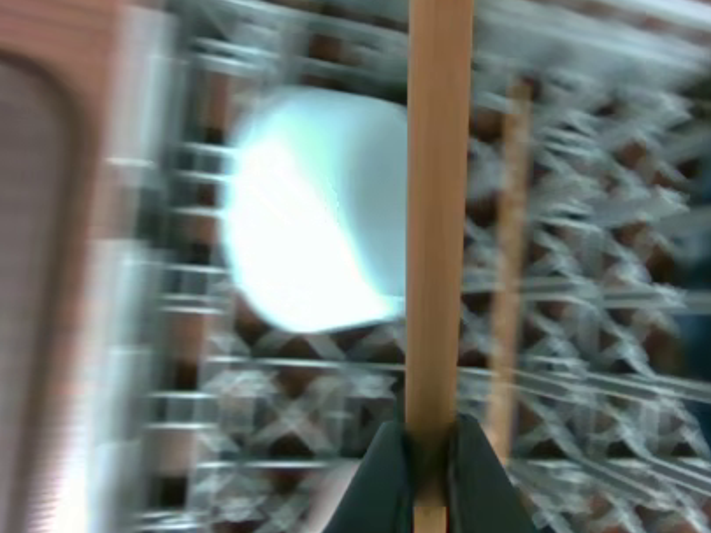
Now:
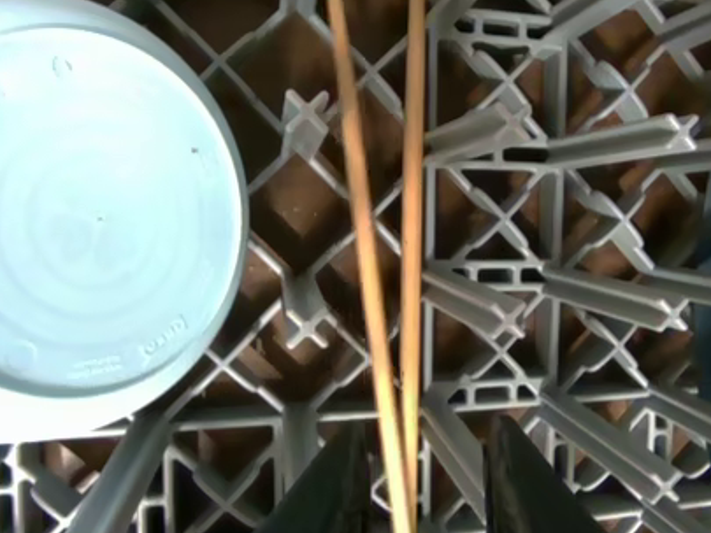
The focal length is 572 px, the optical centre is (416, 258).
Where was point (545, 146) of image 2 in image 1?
[587, 213]
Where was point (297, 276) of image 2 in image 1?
hidden
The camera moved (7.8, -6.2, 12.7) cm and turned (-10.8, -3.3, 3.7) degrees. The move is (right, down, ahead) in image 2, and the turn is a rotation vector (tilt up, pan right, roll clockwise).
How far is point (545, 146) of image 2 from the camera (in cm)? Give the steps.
In image 1: (587, 213)
Lens distortion: small
Without the rotation = (587, 213) rotated by (10.8, 3.3, -3.7) degrees = (623, 87)
Parallax in x = 623 − 545 = 78 px
Pixels from centre = 623 − 416 = 207 px
Depth = (focal length × move right − pixels from centre × move ahead) / parallax = (572 × 7.8 − 207 × 12.7) / 78 = (4461.6 − 2628.9) / 78 = 1832.7 / 78 = 23.5 cm
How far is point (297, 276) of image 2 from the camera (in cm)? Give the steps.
In image 1: hidden, so can't triangulate
Depth by eye ≈ 21.8 cm
